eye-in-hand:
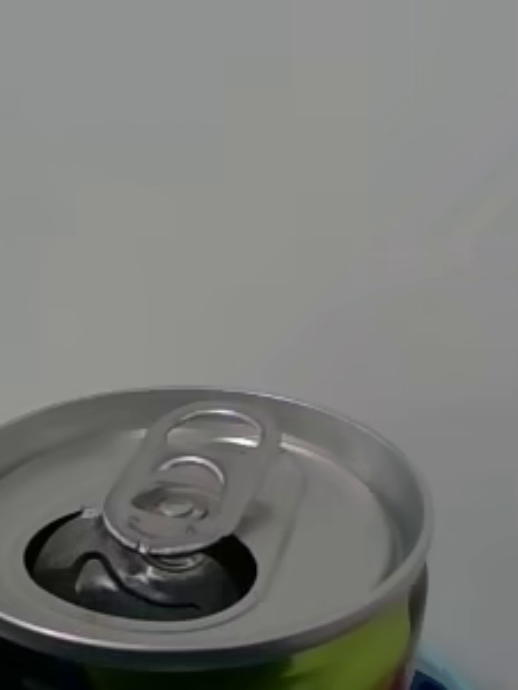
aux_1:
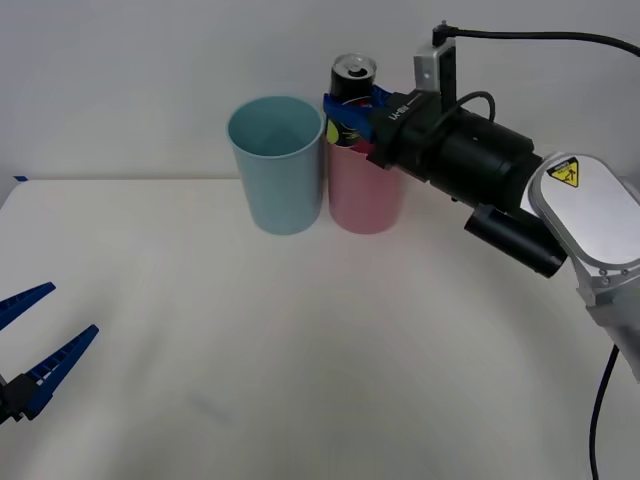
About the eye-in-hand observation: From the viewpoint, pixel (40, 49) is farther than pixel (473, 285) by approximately 151 millimetres.
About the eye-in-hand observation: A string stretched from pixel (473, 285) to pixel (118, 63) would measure 207 millimetres.
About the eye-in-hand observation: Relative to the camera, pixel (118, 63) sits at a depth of 423 millimetres.
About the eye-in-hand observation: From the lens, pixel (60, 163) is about 480 millimetres away.
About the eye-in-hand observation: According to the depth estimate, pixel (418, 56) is 308 millimetres from the camera.
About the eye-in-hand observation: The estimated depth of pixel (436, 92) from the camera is 307 millimetres.
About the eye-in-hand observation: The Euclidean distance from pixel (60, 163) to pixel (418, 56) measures 234 millimetres.
